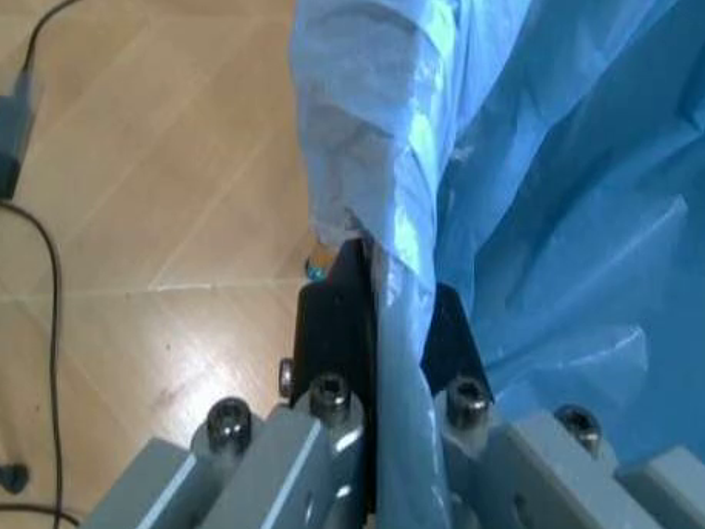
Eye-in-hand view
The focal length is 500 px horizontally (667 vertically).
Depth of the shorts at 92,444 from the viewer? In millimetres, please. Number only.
not in this picture
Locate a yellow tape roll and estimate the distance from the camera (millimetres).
can't see any yellow tape roll
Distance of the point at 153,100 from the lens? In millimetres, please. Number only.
886
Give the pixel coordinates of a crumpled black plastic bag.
no crumpled black plastic bag in this image
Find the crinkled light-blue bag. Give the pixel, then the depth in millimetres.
608,192, 214 mm
